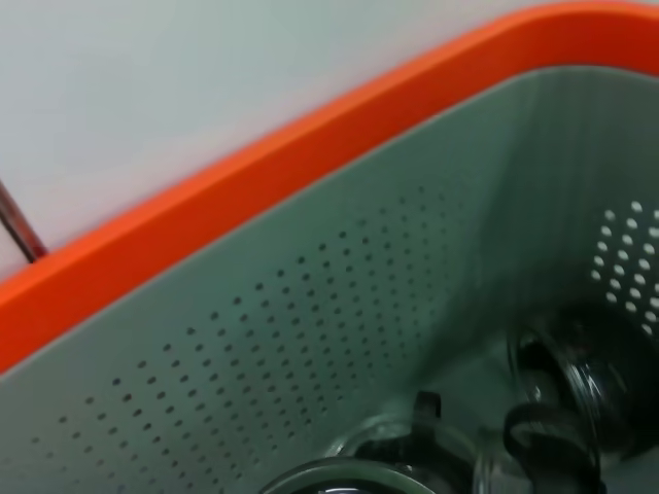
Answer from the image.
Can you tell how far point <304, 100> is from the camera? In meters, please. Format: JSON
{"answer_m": 0.221}
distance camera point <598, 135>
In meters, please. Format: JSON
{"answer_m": 0.265}
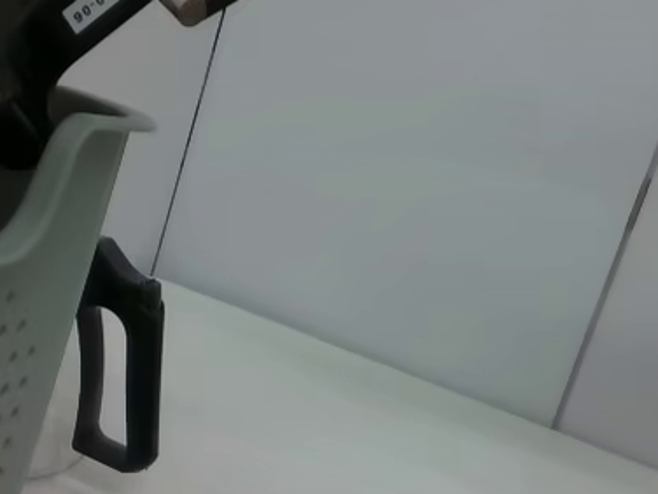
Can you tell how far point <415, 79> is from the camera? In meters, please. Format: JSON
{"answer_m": 0.917}
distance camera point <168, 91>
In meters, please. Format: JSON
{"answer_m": 0.967}
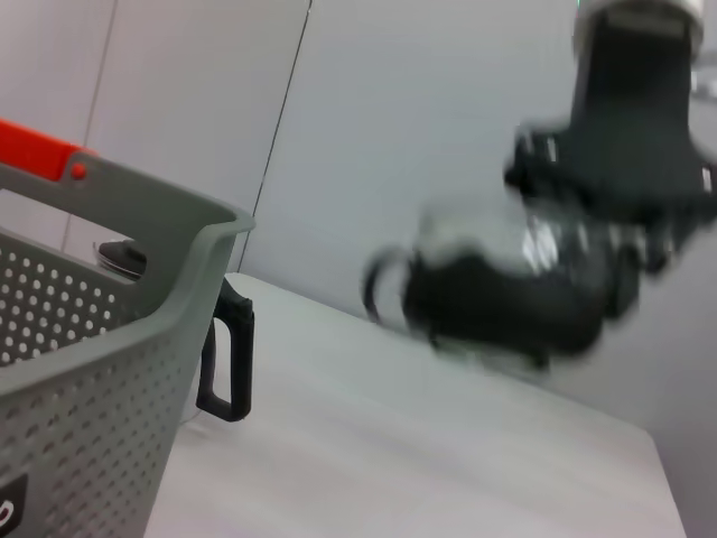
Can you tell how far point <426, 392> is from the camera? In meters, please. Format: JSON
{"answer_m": 0.746}
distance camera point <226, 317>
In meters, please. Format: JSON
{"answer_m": 0.487}
